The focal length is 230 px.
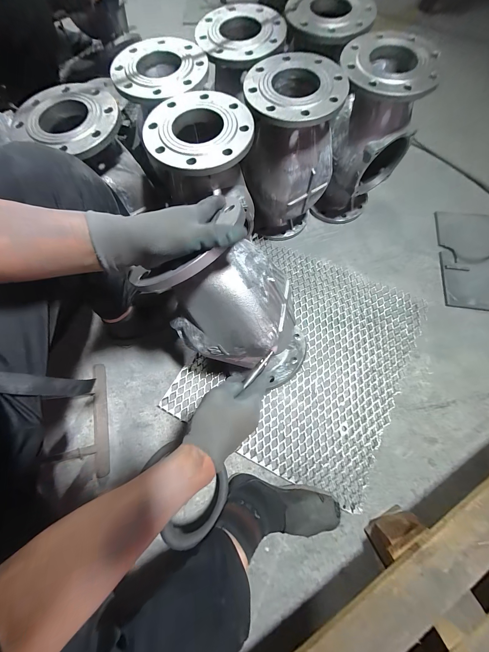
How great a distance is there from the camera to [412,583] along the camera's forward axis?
0.428 m

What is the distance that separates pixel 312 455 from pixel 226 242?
1.888ft

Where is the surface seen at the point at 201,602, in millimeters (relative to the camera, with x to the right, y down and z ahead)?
(-60, 387, 326)

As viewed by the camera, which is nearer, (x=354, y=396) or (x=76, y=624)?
(x=76, y=624)

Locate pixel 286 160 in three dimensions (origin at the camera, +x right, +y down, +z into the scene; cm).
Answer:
(9.6, -38.4, 53.3)

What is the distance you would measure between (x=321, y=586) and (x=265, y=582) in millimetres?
127

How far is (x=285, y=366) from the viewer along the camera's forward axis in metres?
0.555

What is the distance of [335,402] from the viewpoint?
0.641 meters

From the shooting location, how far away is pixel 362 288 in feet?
2.372

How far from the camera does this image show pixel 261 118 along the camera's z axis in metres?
0.471

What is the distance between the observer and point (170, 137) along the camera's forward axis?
17.54 inches

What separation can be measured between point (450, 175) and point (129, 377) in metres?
1.215

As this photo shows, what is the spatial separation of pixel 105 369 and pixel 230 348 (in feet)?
1.529

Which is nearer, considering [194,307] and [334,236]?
[194,307]

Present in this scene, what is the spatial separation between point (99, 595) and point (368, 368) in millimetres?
670

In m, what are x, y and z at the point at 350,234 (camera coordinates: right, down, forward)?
(0.366, -0.314, 0.797)

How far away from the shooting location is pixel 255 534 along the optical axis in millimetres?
472

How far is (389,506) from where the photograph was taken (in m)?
0.574

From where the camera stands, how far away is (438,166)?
0.766 meters

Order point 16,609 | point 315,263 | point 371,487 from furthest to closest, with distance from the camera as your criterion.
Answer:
point 315,263
point 371,487
point 16,609

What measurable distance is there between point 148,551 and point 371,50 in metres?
1.253

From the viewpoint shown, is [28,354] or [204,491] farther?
[204,491]

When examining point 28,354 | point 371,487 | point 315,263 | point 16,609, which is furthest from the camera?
point 315,263
